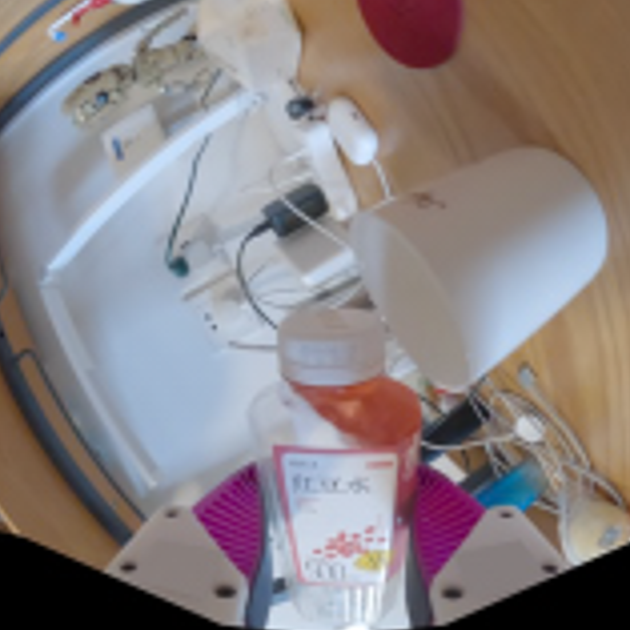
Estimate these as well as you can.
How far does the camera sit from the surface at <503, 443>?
Roughly 29.3 centimetres from the viewpoint.
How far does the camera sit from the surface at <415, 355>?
Roughly 14.4 centimetres from the viewpoint.
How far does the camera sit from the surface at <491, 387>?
Roughly 27.9 centimetres from the viewpoint.
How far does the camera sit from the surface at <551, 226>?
Roughly 9.7 centimetres from the viewpoint.
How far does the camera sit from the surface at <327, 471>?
Roughly 10.1 centimetres from the viewpoint.
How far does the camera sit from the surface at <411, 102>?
Roughly 18.1 centimetres from the viewpoint.
